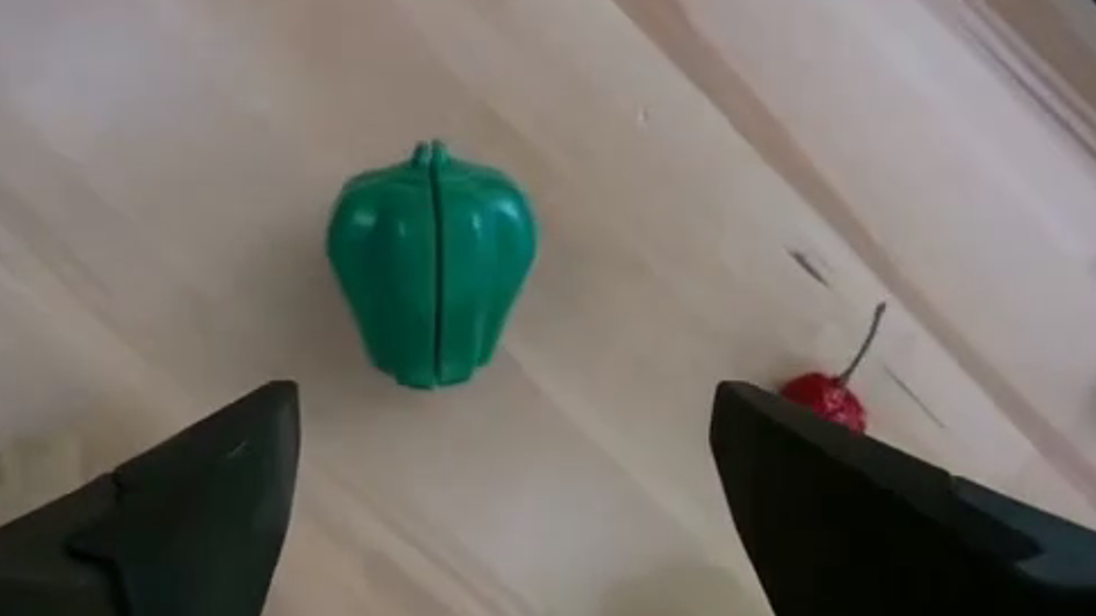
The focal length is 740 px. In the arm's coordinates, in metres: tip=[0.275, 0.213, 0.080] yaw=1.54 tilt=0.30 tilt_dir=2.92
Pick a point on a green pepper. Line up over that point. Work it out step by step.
Green pepper: pixel (431, 295)
Going straight down, the gripper lands at: (483, 358)
Gap right in the picture ≈ -0.012 m
Gap up in the picture ≈ 0.016 m
Picture right, in the arm's axes = (cos(yaw), sin(yaw)) = (cos(1.54), sin(1.54)) = (0.031, 1.000)
Picture up, in the arm's axes = (-sin(yaw), cos(yaw)) = (-1.000, 0.031)
Move = gap right * picture right + gap up * picture up = -0.012 * (0.031, 1.000) + 0.016 * (-1.000, 0.031) = (-0.016, -0.012) m
New position = tip + move = (0.275, 0.213) + (-0.016, -0.012) = (0.259, 0.201) m
Length of the move = sqrt((-0.016)^2 + (-0.012)^2) = 0.02000 m
Lined up before moving (within 0.02 m)? 0.02000 >= 0.02, so no
